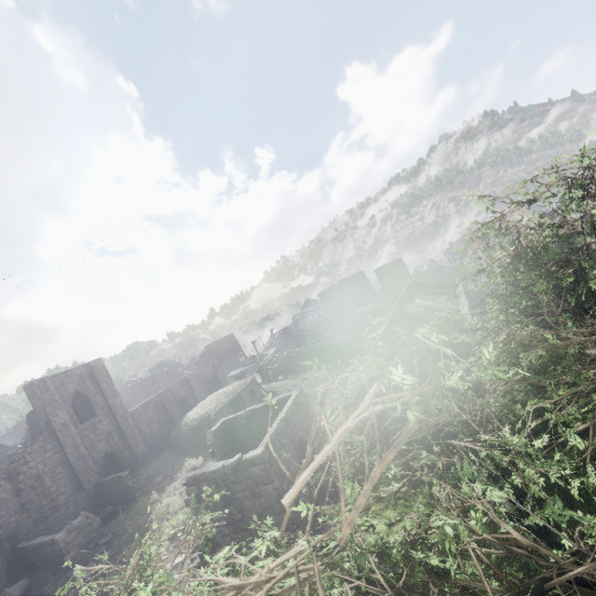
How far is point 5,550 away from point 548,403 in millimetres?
29641

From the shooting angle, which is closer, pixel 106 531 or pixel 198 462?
pixel 106 531

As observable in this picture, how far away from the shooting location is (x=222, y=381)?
42438 mm

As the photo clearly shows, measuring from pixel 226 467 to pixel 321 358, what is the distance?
1127 inches

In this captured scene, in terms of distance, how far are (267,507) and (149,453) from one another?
2274cm

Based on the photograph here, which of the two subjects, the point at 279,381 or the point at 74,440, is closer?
the point at 74,440

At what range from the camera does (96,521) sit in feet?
61.1

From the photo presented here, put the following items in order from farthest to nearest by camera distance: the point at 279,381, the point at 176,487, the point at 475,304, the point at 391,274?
the point at 391,274 > the point at 279,381 > the point at 475,304 > the point at 176,487

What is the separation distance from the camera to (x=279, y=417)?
1430 centimetres

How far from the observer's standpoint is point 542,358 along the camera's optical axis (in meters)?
2.36

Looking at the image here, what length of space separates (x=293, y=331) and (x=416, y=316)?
30.6 m

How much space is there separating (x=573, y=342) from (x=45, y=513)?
31.3 metres

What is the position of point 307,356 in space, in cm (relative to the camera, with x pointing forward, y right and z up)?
(4238, 139, -828)

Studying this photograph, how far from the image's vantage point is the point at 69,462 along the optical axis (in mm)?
23406

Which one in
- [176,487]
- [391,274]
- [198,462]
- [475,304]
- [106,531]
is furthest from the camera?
[391,274]

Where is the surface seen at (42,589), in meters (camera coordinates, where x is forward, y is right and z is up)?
(16.39, -14.06, -16.01)

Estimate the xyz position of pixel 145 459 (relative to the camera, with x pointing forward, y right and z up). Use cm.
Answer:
(2836, -1449, -1538)

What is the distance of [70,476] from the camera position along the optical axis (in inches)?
912

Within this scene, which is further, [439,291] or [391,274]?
[391,274]

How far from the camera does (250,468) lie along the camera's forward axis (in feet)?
38.6

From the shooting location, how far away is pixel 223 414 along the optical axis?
2867 centimetres

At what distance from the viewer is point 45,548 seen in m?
17.4

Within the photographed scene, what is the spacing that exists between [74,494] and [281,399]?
19548 millimetres
